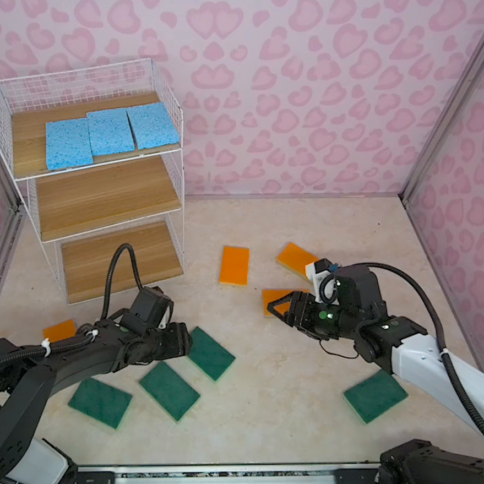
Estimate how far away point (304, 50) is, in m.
0.937
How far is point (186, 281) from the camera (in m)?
1.048
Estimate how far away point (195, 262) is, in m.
1.082
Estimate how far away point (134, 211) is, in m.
0.858
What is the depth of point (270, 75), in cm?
98.4
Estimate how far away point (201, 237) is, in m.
1.144
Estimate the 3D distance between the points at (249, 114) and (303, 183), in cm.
30.4
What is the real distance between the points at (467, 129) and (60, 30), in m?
0.993
